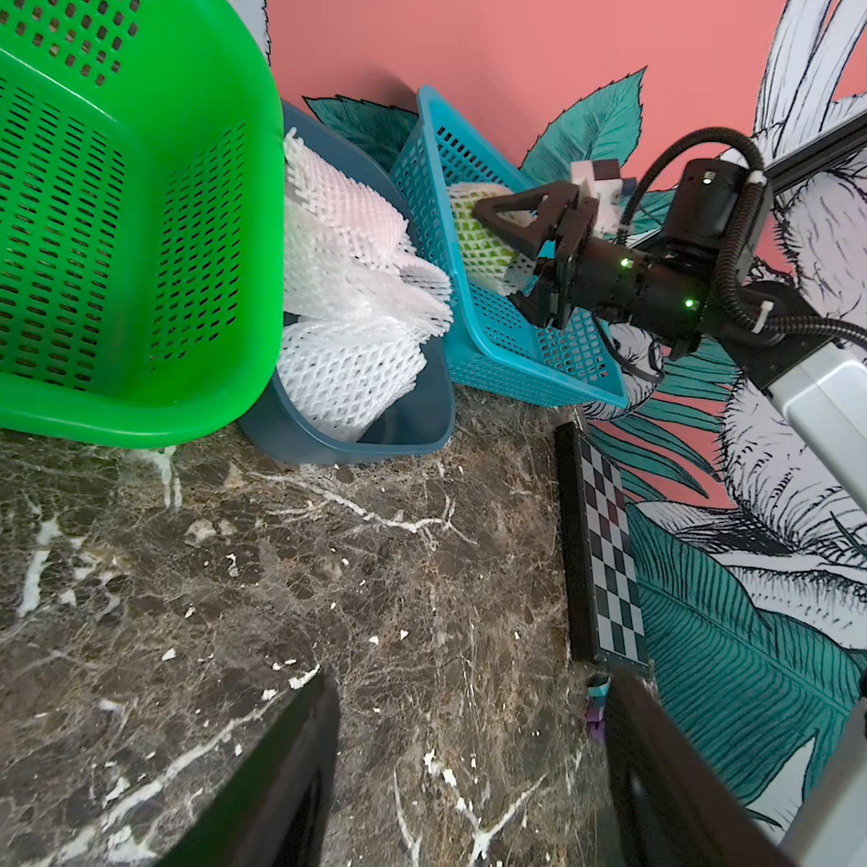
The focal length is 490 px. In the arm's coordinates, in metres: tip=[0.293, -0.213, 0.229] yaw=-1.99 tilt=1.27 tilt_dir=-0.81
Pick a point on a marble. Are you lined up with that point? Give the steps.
Marble: at (63, 615)
Spot straight below the gripper: (75, 744)
Offset right in the image ≈ -0.023 m
Offset up in the image ≈ 0.044 m
Image right, in the arm's axes = (cos(yaw), sin(yaw)) = (cos(-1.99), sin(-1.99)) = (-0.407, -0.913)
Image up, in the arm's axes = (-sin(yaw), cos(yaw)) = (0.913, -0.407)
Move = offset right · image right + offset up · image up = -0.023 · (-0.407, -0.913) + 0.044 · (0.913, -0.407) = (0.050, 0.003) m
Goal = tip + move = (0.293, -0.213) + (0.050, 0.003) = (0.343, -0.210) m
Distance to move = √(0.050² + 0.003²) = 0.050 m
Lined up (within 0.02 m)? 0.050 ≥ 0.02, so no
